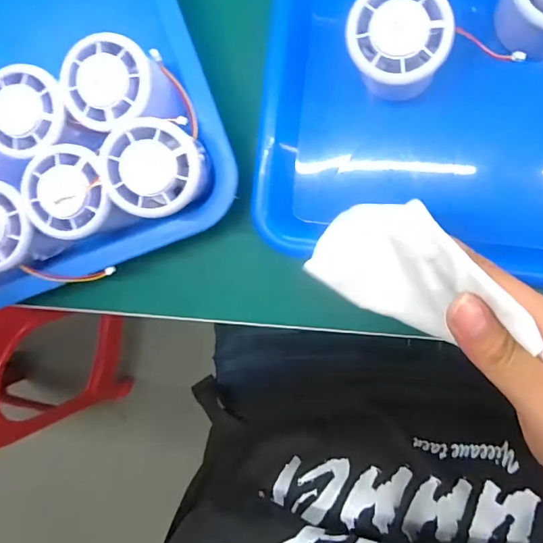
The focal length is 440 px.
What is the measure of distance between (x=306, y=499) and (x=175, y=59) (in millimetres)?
300

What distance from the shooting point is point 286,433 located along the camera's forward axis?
1.204 feet

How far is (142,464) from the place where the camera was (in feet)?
4.232

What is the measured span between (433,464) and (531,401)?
5.29 inches

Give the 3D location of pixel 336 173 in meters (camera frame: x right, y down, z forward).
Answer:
(0.045, -0.067, 0.291)

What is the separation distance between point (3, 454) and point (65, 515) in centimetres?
21.4

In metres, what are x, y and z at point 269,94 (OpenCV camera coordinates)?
(-0.001, -0.114, 0.273)

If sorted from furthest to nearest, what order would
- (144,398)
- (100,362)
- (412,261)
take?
1. (144,398)
2. (100,362)
3. (412,261)

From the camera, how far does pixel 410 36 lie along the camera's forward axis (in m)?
0.214

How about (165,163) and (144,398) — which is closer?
(165,163)

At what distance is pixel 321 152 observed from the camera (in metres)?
0.292

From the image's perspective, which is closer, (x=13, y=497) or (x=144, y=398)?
(x=13, y=497)

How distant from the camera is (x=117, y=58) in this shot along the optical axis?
0.260m

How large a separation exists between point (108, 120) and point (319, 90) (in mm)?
133

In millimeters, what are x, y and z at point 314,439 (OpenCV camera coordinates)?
(34, 123, 343)

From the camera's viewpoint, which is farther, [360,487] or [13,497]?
[13,497]

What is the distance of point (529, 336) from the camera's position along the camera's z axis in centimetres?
18.0

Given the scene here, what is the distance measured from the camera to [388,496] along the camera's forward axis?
0.963 ft

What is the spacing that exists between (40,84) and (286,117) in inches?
5.92

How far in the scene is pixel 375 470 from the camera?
0.999 feet

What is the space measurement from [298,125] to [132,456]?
120.2 centimetres

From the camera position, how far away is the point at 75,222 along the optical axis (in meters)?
0.283

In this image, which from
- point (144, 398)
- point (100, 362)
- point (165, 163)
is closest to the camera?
point (165, 163)
